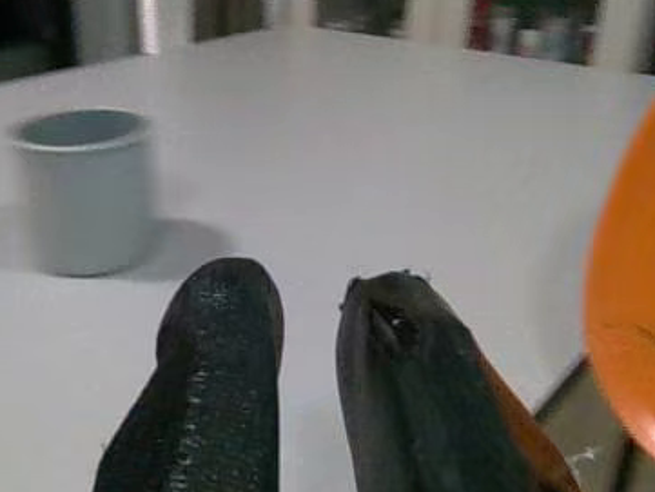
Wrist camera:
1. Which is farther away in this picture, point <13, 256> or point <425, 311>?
Point <13, 256>
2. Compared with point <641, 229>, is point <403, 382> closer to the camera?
Yes
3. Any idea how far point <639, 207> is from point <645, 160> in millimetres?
About 15 mm
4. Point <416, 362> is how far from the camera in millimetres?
About 74 mm
